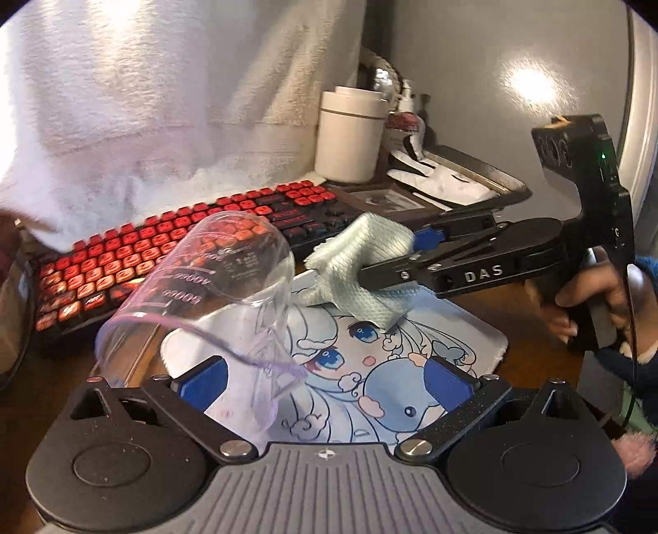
Taking point column 336, row 226 as the reference, how far behind it is point column 392, row 185 in depth?
(A) 11.1 inches
(B) 6.4 inches
Answer:
B
Does the camera see point column 566, row 409 from a shorter distance than point column 426, row 239?
(A) Yes
(B) No
Answer:
A
I'm checking: point column 107, row 233 further than 6 inches from the camera?
(A) Yes
(B) No
Answer:
A
Estimate depth: point column 396, row 382.
(A) 8.1 inches
(B) 5.8 inches
Answer:
A
Does point column 163, row 421 fall at a range of less than 5 inches from the camera?
(A) Yes
(B) No
Answer:
A
